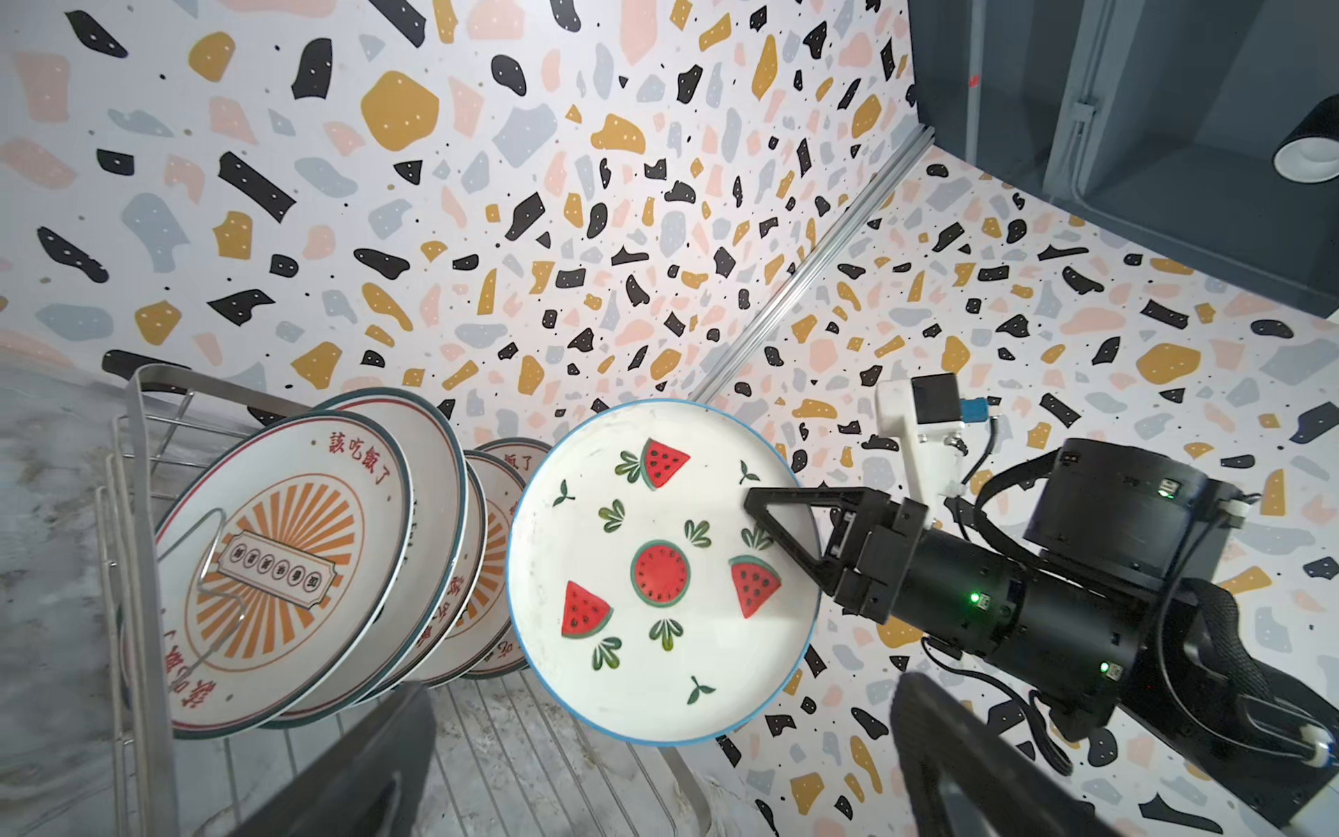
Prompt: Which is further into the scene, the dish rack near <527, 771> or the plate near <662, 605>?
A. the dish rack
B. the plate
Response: A.

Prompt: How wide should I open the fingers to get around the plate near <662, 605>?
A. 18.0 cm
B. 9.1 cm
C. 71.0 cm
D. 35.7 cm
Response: A.

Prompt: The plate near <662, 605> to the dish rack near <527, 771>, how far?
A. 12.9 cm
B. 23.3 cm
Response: B.

